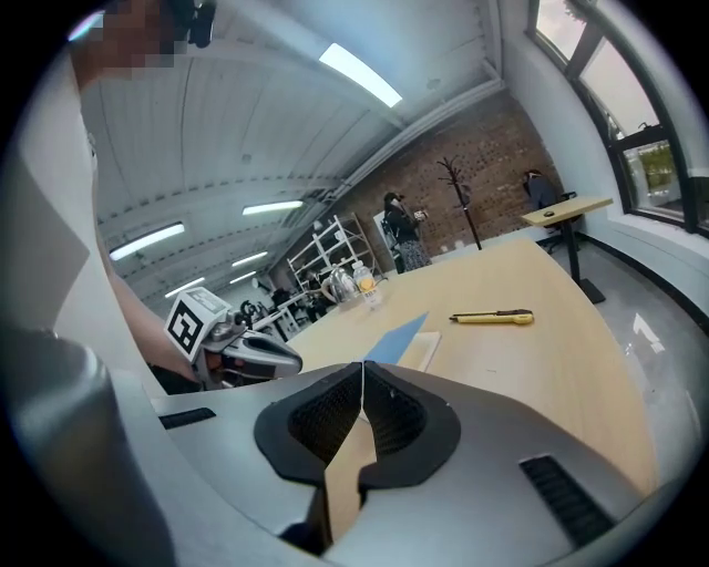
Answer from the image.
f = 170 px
Query: The notebook located at (401, 338) is how far from the camera?
Result: about 0.36m
Query: Compare the depth of point (351, 357) and point (222, 207); which is closer to the camera?
Result: point (351, 357)
Query: distance from camera to point (481, 169)?
Result: about 1.99m
Query: What's nearer the camera in this picture, point (274, 246) or point (381, 131)?
Result: point (381, 131)
Query: Which of these two is further from the camera: point (252, 213), point (491, 281)?
Result: point (252, 213)
